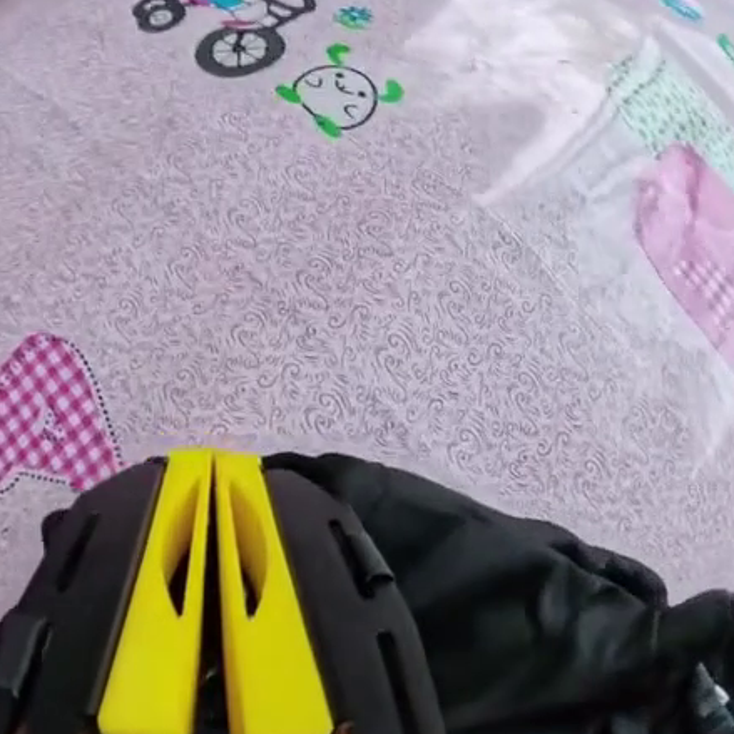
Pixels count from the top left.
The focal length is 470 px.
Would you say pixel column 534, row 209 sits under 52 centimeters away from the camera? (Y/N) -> Y
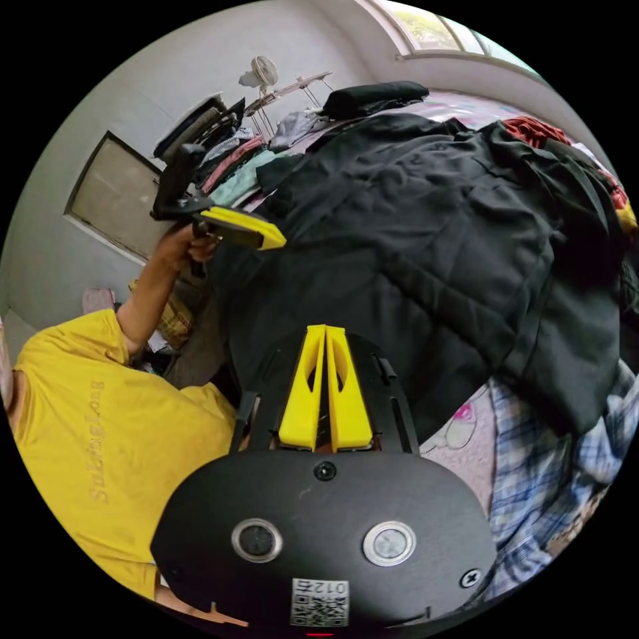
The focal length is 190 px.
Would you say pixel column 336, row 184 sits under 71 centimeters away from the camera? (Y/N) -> Y
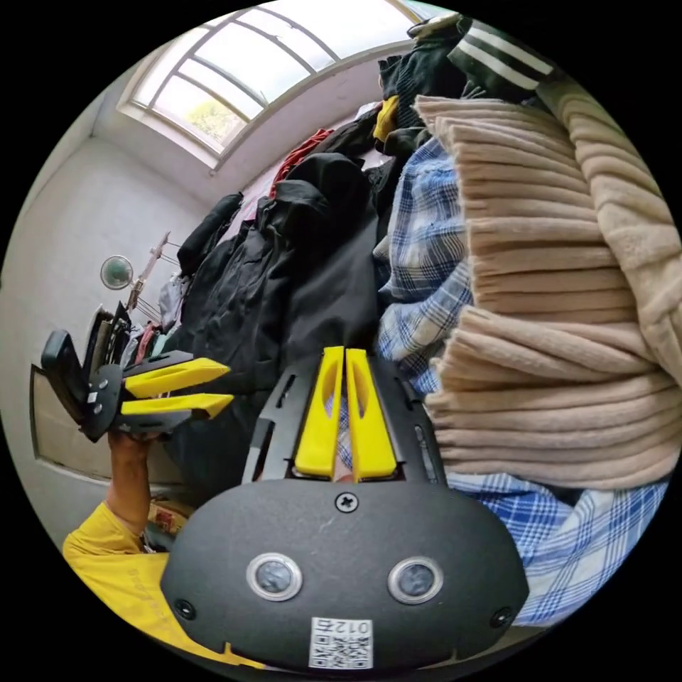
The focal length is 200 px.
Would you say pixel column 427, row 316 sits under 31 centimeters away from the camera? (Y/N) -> Y
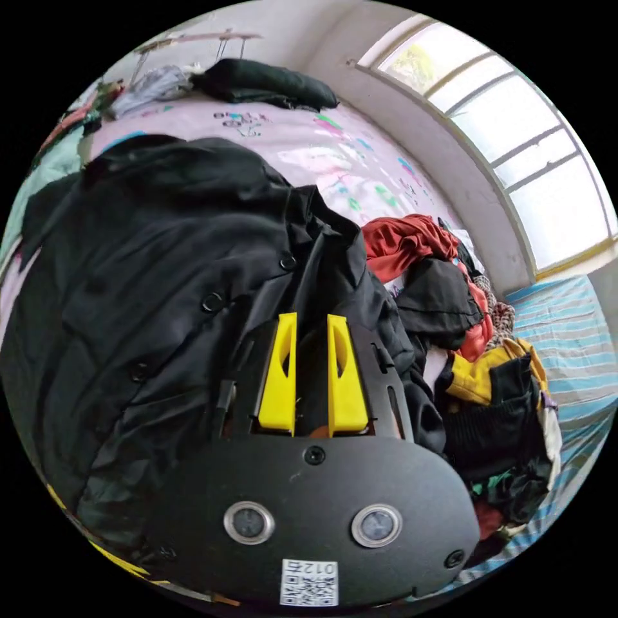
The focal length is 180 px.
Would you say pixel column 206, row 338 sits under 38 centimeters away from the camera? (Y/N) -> Y
